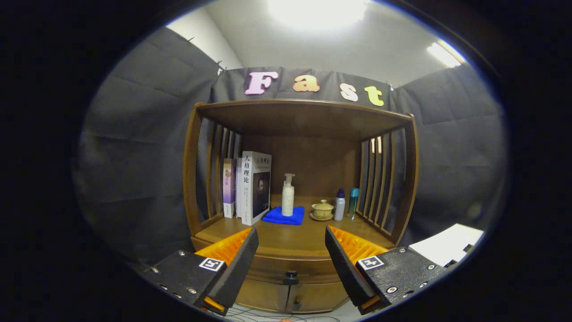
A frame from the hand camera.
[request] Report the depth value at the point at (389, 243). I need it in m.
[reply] 0.275 meters
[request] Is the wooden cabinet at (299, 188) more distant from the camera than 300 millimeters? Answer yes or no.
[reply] Yes
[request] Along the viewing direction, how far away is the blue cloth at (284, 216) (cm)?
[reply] 47.6 centimeters
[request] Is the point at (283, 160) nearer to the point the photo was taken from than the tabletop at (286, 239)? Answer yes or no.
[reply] No
